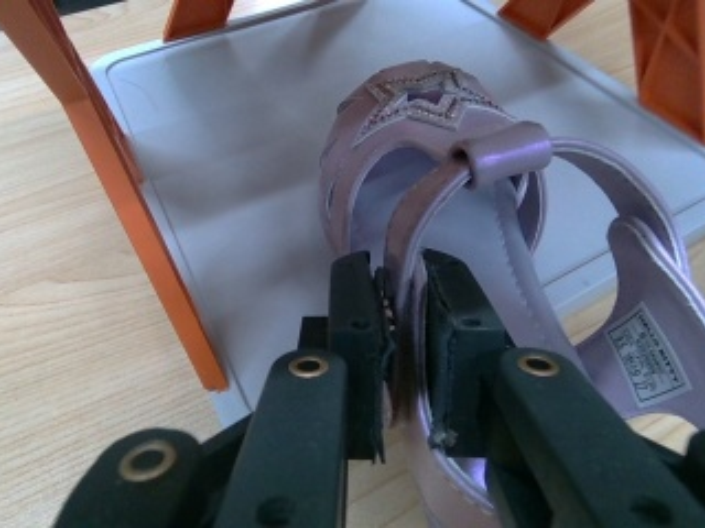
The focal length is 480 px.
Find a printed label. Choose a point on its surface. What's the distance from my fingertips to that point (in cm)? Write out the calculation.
Where the fingertips would meet: pixel (384, 296), depth ≈ 11.4 cm
Printed label: pixel (653, 370), depth ≈ 11.5 cm
Ahead = object depth - fingertip depth = 11.5 - 11.4 = 0.1 cm
Right of the fingertips ≈ 6.5 cm
Down from the fingertips ≈ 1.8 cm
Total distance = sqrt(ahead^2 + right^2 + down^2) = sqrt(0.1^2 + 6.5^2 + 1.8^2) = 6.7 cm
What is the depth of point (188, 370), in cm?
16.9
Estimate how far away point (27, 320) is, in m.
0.183
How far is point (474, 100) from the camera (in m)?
0.126
